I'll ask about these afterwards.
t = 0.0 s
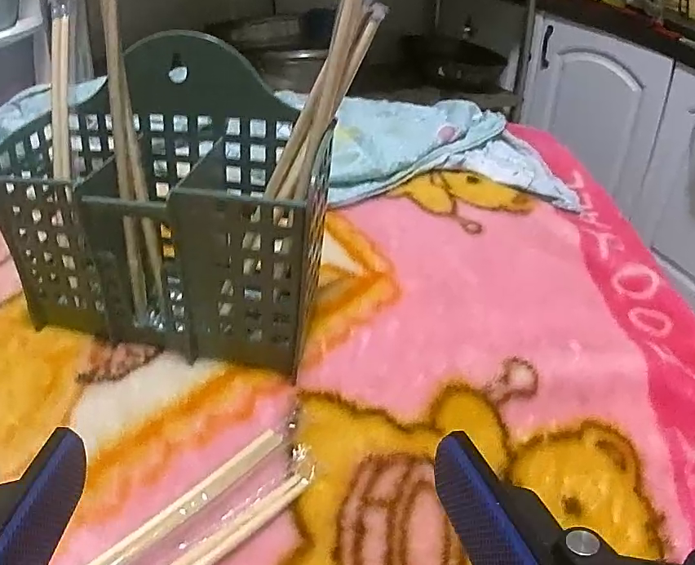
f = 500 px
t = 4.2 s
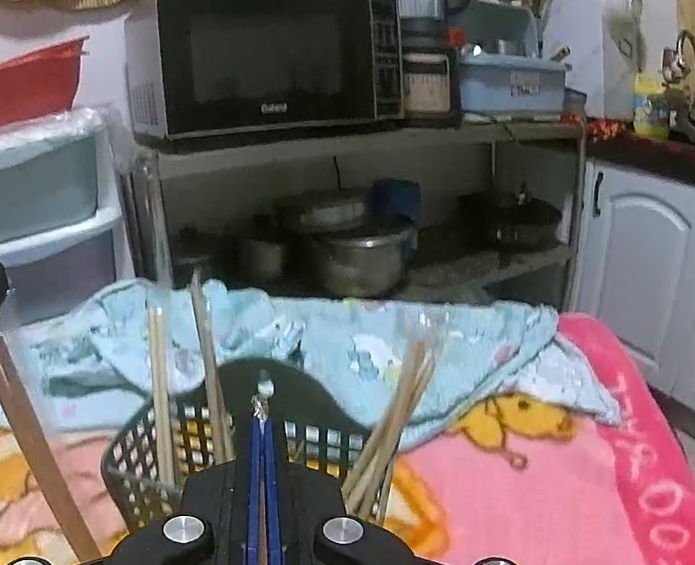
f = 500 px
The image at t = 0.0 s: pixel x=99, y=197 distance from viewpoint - 226 mm
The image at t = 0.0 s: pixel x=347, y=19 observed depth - 210 mm
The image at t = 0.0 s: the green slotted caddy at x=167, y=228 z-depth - 232 mm
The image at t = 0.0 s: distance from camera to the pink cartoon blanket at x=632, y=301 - 355 mm
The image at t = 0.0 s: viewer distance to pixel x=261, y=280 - 230 mm
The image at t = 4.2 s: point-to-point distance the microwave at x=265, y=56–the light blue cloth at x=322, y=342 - 506 mm
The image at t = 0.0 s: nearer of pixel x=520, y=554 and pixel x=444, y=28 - pixel x=520, y=554
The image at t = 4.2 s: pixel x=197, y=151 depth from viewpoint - 775 mm
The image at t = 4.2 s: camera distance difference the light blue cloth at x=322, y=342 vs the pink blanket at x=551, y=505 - 182 mm
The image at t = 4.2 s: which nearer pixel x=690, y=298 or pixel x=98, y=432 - pixel x=98, y=432
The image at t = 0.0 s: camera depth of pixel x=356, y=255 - 363 mm
